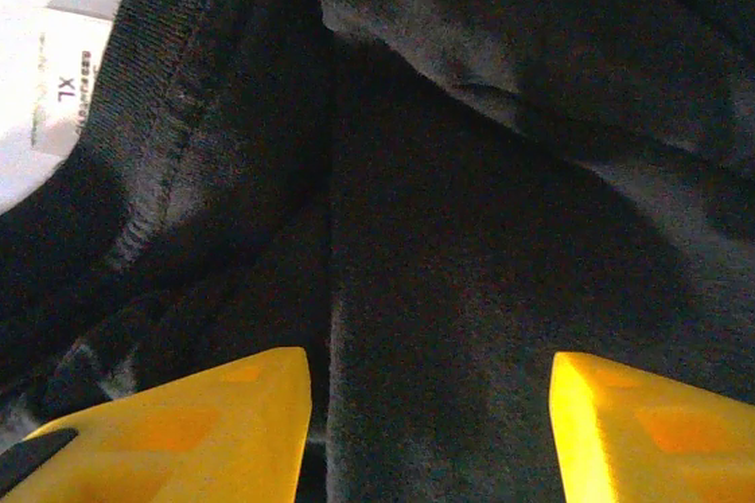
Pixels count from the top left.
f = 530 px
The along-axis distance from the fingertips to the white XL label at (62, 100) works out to 3.9 cm.
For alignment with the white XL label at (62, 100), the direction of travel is left.
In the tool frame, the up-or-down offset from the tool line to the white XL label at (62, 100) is 3.8 cm up.
